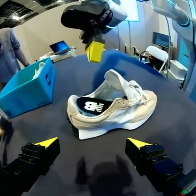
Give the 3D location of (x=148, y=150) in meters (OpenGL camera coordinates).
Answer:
(0.042, -0.042, -0.060)

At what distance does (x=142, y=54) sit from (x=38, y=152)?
154.4 centimetres

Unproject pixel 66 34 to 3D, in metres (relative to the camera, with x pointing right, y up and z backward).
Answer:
(-0.725, 1.535, -1.771)

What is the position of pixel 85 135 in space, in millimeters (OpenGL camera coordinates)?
(-33, -103, -243)

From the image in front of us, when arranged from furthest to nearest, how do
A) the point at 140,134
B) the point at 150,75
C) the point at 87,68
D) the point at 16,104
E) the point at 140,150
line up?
the point at 87,68
the point at 150,75
the point at 16,104
the point at 140,134
the point at 140,150

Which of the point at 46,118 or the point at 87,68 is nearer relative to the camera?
the point at 46,118

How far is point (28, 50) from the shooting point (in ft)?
5.819

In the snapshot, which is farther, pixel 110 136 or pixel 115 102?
pixel 110 136

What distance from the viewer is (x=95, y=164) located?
19.6 centimetres

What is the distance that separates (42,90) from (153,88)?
0.489 meters

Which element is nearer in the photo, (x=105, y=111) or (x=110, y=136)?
(x=105, y=111)

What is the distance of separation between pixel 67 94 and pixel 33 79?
176 millimetres

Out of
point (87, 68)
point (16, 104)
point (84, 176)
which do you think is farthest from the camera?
point (87, 68)

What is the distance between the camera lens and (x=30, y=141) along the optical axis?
25.0cm

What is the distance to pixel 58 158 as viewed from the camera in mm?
210

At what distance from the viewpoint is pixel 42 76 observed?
0.350 meters

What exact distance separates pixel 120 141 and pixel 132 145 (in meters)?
0.174

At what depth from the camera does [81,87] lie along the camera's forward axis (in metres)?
0.448

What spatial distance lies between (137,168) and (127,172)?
0.159 m

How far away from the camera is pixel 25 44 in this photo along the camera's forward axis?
5.348 feet

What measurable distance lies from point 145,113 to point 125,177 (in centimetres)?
18.1

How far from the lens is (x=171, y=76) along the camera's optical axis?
1.581m

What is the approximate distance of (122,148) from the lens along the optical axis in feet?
0.720
